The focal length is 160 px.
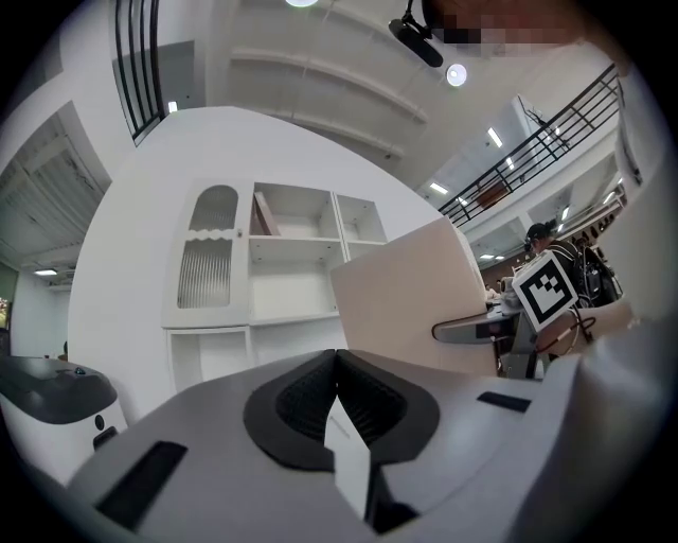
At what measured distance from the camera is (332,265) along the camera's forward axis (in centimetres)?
81.8

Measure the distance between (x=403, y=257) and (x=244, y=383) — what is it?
0.25m

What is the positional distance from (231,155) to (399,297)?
139.3 cm

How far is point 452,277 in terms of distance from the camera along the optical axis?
20.2 cm

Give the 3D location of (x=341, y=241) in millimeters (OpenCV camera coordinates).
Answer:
(11, -136, 716)

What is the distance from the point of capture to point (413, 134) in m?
3.69

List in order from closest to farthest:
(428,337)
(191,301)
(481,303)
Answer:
1. (481,303)
2. (428,337)
3. (191,301)

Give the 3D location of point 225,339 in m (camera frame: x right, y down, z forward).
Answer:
(-0.503, 0.303, 0.586)

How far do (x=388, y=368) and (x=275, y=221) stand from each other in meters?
0.93

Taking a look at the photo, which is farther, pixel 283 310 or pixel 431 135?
pixel 431 135

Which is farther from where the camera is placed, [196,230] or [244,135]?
[244,135]

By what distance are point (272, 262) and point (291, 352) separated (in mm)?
456

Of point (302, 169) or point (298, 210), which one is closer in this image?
point (298, 210)

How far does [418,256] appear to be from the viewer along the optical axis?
9.15 inches

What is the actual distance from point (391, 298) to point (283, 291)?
2.066ft

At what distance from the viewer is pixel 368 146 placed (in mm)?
4062

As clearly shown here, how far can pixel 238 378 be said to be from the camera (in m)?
0.06

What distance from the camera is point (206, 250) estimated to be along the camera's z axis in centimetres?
46.6

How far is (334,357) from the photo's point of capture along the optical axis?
10.1cm

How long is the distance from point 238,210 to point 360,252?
623 mm

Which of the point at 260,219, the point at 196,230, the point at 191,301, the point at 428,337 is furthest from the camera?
the point at 260,219

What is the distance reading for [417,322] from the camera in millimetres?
226

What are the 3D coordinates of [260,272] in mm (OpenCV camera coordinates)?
(-394, 4, 748)
